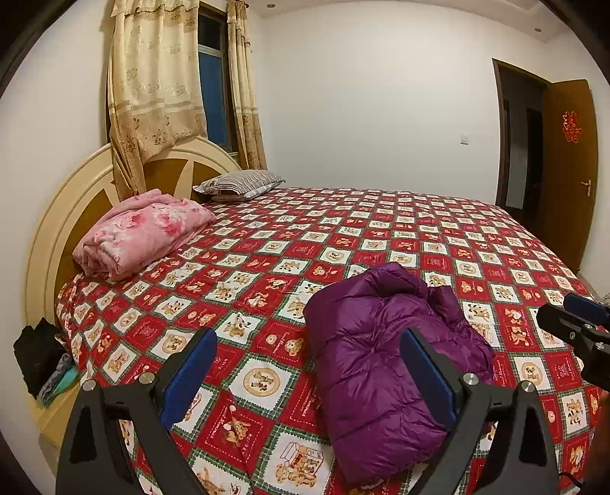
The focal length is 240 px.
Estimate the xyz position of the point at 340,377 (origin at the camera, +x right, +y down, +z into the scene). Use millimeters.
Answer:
(37, 128, 239)

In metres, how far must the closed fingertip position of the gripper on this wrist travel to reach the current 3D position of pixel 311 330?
0.209

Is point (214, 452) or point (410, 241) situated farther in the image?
point (410, 241)

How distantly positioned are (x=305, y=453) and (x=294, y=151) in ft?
8.177

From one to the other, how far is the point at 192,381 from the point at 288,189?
5.363 ft

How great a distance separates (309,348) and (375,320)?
12.6 centimetres

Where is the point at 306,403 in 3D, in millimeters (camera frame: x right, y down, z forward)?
(-1, 187, 273)

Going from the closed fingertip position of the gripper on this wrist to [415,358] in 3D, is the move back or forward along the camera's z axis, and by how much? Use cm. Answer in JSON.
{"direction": "back", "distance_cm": 3.8}

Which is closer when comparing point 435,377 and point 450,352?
point 435,377

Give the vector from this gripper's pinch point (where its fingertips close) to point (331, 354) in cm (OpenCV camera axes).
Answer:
(3.0, 7.6, 13.6)

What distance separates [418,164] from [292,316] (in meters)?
2.182

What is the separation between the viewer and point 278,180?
168.9 cm

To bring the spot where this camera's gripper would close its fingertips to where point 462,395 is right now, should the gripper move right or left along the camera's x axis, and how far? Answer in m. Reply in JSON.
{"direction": "right", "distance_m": 0.055}

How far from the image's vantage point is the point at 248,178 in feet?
4.739

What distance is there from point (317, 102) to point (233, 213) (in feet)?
5.424

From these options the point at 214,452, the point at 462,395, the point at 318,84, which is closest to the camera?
the point at 462,395

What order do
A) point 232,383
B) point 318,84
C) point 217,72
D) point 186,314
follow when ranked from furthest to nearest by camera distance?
point 318,84 → point 217,72 → point 186,314 → point 232,383

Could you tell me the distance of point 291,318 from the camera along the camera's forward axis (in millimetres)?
432

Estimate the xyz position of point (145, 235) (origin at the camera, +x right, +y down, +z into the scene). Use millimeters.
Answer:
(-534, -89, 638)

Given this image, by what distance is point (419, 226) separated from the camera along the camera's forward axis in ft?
2.717

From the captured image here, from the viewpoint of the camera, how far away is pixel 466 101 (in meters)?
1.484

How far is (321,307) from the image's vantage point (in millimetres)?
335

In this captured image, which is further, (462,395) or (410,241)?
(410,241)

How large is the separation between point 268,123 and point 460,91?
2.058 meters

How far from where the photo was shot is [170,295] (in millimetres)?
514

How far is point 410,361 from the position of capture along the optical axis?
98mm

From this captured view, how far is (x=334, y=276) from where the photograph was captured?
57.0 centimetres
